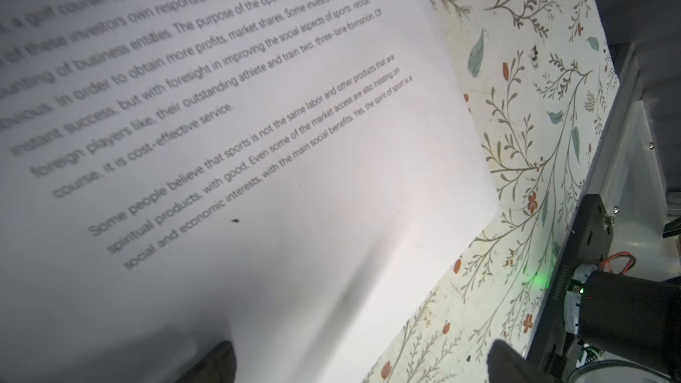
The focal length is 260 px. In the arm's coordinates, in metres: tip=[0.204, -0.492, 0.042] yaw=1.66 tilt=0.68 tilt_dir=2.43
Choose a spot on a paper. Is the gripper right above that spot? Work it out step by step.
Paper: pixel (244, 182)
Where the gripper would land: (327, 327)
Gap right in the picture ≈ -0.035 m
Gap up in the picture ≈ 0.060 m
Picture right, in the arm's axes = (cos(yaw), sin(yaw)) = (cos(1.66), sin(1.66)) = (-0.089, 0.996)
Picture up, in the arm's axes = (-sin(yaw), cos(yaw)) = (-0.996, -0.089)
Move = gap right * picture right + gap up * picture up = -0.035 * (-0.089, 0.996) + 0.060 * (-0.996, -0.089) = (-0.057, -0.040) m
Target = tip + move = (0.204, -0.492) + (-0.057, -0.040) = (0.147, -0.532) m
Length of the move = sqrt((-0.057)^2 + (-0.040)^2) = 0.070 m
Lined up (within 0.02 m)? 0.070 >= 0.02, so no
